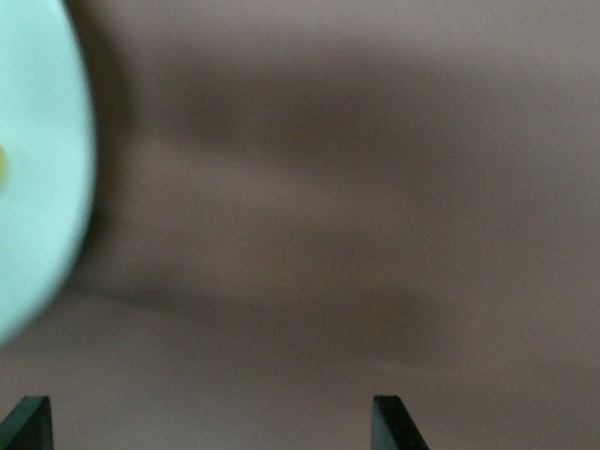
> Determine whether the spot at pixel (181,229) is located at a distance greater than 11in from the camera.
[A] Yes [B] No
[B]
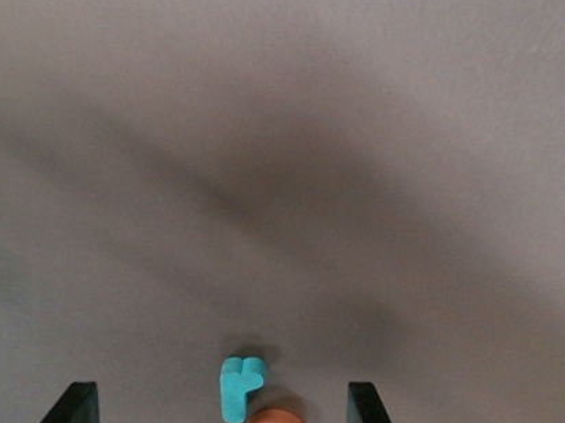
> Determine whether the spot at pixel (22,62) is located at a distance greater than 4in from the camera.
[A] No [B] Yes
[B]
